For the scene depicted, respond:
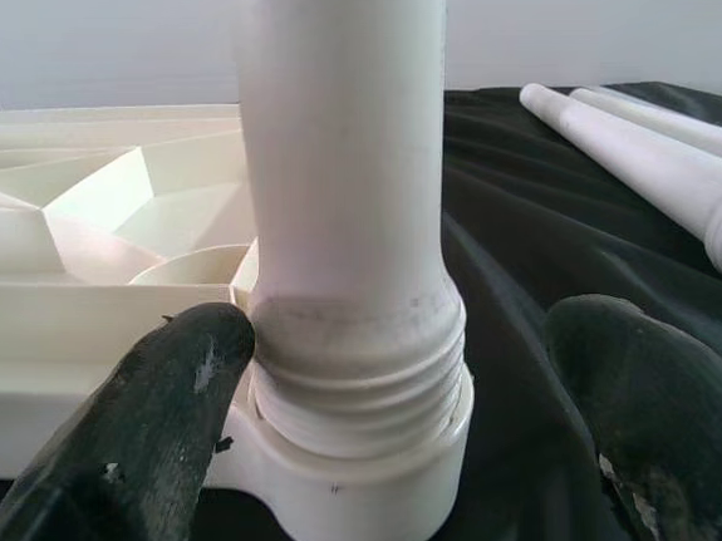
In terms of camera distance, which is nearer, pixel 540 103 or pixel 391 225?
pixel 391 225

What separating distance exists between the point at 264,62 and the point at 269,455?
7.5cm

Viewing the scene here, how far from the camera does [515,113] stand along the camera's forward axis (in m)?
0.52

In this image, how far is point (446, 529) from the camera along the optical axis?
12.6 centimetres

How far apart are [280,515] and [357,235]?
7.3 cm

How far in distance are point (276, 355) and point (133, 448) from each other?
1.50 inches

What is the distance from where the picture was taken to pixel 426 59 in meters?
0.08

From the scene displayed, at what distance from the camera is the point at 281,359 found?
0.314 feet

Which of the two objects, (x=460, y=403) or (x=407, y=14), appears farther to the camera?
(x=460, y=403)

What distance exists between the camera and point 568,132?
0.43 meters

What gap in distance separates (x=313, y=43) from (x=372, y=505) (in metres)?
0.09

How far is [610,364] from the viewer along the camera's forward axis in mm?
79

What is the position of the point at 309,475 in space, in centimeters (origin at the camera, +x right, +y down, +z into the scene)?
(-1.0, 4.1, 10.1)

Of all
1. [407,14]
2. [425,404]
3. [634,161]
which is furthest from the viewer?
[634,161]

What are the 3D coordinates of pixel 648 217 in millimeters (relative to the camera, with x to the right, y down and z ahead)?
(169, -31, 300)

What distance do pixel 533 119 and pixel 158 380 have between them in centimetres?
50.7

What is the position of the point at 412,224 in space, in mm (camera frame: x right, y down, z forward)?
(9, -8, 90)

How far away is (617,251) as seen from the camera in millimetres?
257

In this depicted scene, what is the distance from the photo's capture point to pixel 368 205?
0.273 feet

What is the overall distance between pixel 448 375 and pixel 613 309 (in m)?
0.03

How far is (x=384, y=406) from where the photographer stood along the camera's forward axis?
0.10 metres

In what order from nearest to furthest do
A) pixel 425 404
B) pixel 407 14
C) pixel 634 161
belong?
pixel 407 14, pixel 425 404, pixel 634 161

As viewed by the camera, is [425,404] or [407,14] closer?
[407,14]
